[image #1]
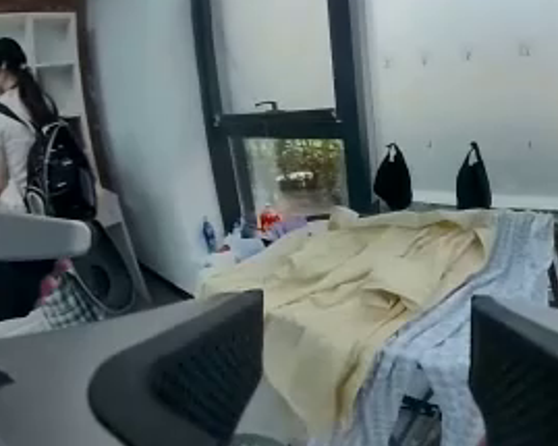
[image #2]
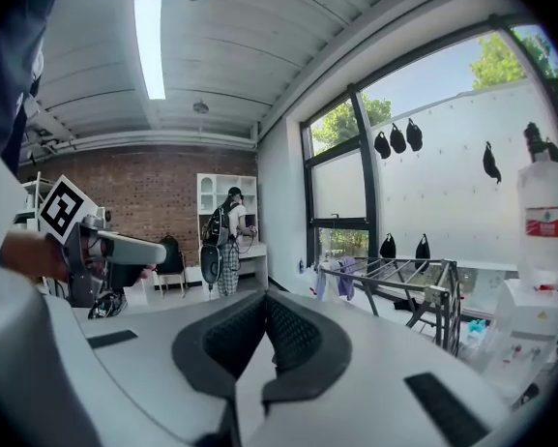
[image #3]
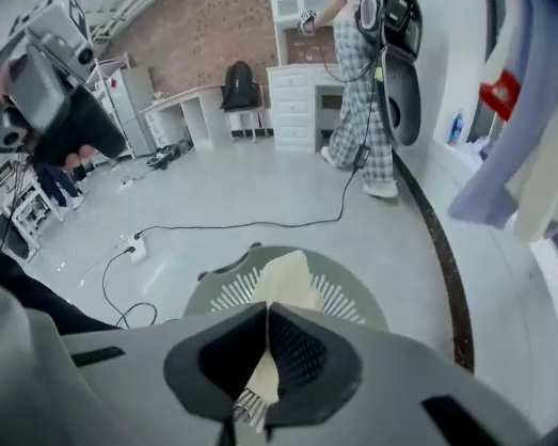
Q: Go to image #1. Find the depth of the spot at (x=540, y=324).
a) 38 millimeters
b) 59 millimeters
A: b
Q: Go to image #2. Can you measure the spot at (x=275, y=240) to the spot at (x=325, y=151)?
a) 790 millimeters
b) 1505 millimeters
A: b
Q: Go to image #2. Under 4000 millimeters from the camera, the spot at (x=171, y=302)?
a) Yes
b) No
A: a
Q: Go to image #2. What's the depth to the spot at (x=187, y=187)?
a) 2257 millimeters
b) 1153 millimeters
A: a
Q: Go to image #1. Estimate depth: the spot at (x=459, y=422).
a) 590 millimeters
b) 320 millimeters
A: b
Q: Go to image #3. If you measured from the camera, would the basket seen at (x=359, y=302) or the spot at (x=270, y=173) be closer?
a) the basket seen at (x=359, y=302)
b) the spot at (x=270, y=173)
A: a
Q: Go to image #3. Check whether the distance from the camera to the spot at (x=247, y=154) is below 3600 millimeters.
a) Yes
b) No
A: a
